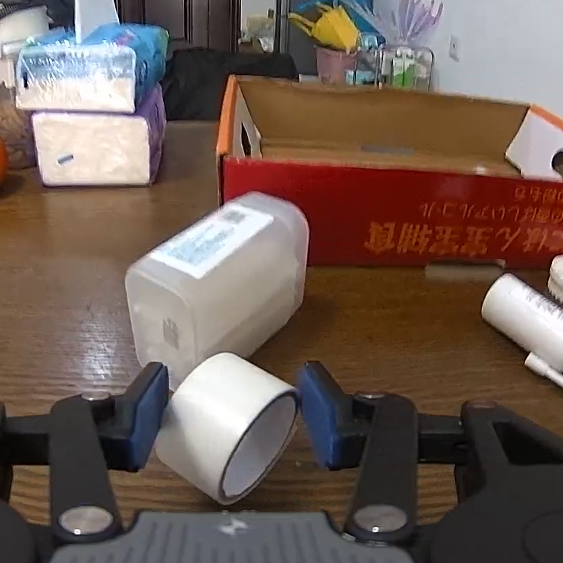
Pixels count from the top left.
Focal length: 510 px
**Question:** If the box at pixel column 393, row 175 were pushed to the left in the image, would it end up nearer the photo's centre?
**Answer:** yes

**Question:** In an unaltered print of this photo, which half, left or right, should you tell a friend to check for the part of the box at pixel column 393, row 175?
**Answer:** right

